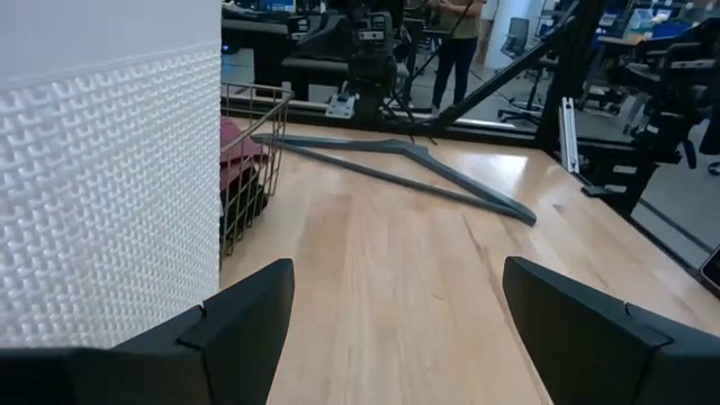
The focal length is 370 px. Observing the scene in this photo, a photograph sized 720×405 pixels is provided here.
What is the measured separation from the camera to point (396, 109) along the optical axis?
0.77m

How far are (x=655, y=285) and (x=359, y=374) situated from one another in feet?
1.08

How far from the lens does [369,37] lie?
524 millimetres

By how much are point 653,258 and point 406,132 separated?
450 millimetres

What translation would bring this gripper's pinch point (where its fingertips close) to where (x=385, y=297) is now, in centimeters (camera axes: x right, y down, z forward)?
(0.9, 6.1, 20.8)

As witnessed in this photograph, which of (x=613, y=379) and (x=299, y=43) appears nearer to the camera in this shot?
(x=613, y=379)

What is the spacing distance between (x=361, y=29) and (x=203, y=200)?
425mm

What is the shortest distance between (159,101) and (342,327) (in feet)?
0.68

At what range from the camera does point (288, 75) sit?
1043 mm

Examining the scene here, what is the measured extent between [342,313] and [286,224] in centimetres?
14.0

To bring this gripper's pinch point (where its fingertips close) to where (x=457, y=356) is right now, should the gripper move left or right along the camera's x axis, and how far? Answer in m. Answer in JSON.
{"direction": "right", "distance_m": 0.060}

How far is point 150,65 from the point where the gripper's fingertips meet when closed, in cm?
10.8

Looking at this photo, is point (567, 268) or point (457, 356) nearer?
point (457, 356)

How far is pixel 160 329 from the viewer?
0.214ft

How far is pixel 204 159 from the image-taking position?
187 mm

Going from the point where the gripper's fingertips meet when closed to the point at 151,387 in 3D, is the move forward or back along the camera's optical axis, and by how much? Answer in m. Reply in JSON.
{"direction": "back", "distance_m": 0.062}

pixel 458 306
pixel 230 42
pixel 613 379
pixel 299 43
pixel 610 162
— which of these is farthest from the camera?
pixel 230 42

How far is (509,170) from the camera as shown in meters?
0.61

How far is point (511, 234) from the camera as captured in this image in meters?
0.43

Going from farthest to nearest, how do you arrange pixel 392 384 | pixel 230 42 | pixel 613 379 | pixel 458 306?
1. pixel 230 42
2. pixel 458 306
3. pixel 392 384
4. pixel 613 379

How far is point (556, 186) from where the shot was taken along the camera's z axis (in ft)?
1.89

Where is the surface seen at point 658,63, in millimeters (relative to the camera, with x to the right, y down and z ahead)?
(567, -273, 690)

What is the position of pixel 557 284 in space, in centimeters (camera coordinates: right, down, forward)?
(4.5, 1.8, 8.4)

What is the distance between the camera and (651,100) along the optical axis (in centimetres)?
72.2

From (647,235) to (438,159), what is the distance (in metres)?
0.31

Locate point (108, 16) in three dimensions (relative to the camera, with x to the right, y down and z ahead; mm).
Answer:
(-70, -52, 99)

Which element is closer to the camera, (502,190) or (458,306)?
(458,306)
